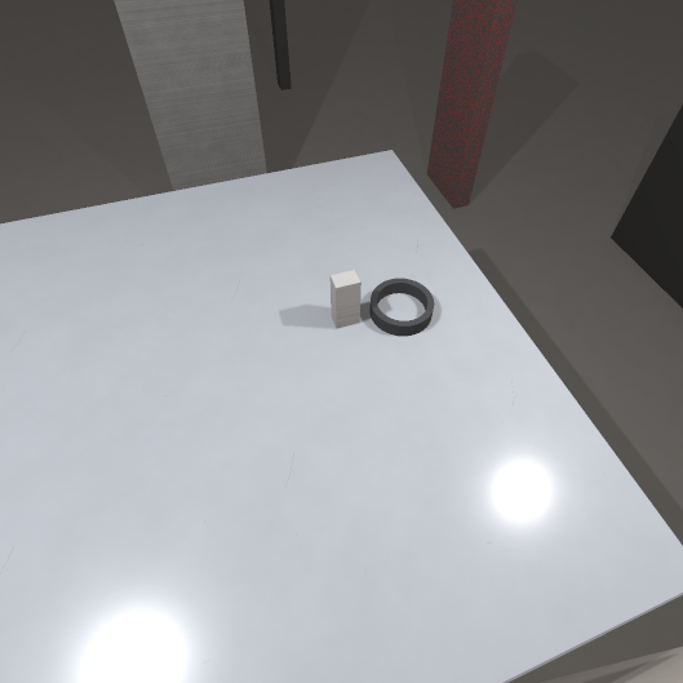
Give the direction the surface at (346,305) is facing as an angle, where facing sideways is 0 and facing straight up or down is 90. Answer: around 0°
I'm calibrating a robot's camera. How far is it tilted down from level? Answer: around 53°
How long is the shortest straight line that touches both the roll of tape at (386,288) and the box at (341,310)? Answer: around 2.0 centimetres
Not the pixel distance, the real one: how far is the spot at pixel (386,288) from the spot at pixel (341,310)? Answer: around 9.6 centimetres
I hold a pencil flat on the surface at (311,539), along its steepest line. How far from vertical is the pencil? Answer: around 90°
